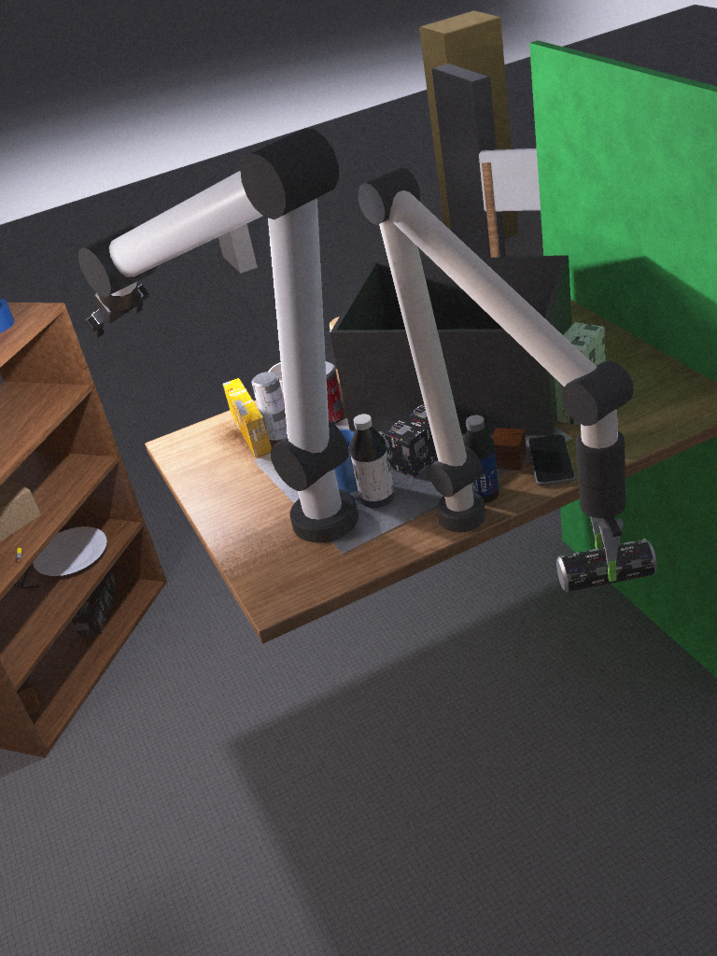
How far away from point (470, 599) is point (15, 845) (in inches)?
49.28

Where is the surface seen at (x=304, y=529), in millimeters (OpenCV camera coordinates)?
(-92, 88, 1762)

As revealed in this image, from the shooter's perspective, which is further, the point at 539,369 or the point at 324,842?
the point at 324,842

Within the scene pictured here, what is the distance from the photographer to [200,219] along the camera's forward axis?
58.74 inches

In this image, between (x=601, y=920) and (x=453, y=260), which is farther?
(x=601, y=920)

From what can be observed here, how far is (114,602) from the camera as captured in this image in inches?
116.03

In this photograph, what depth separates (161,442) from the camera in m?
2.13

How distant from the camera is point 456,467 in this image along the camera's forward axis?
1675mm

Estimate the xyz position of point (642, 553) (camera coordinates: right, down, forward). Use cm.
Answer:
(40.3, 10.7, 146.5)

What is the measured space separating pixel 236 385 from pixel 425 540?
593 millimetres

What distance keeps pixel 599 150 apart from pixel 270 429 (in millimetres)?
846

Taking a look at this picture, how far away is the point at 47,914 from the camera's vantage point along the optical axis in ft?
7.16

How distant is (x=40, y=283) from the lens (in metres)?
5.00

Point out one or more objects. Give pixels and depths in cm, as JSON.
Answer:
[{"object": "can", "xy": [597, 566], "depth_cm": 146.5}]

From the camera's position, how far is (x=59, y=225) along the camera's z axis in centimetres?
562.1

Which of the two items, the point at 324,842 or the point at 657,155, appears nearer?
the point at 657,155

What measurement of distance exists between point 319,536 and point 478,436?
0.32m

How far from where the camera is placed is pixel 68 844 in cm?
231.6
